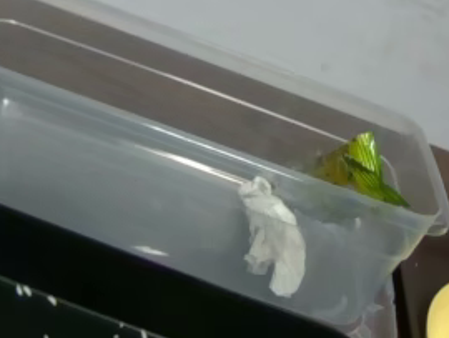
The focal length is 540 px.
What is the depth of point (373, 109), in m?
0.381
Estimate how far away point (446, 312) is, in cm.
35.6
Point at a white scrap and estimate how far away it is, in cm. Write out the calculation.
Pixel: (276, 235)
Opposite edges: (251, 238), (299, 233)
Apparent size = √((299 − 251)² + (238 − 233)²) = 48 px
Actual size ≈ 2.6 cm
Depth = focal length × actual size ÷ apparent size = 540 × 2.6 ÷ 48 = 29.2 cm
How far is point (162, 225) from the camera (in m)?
0.299
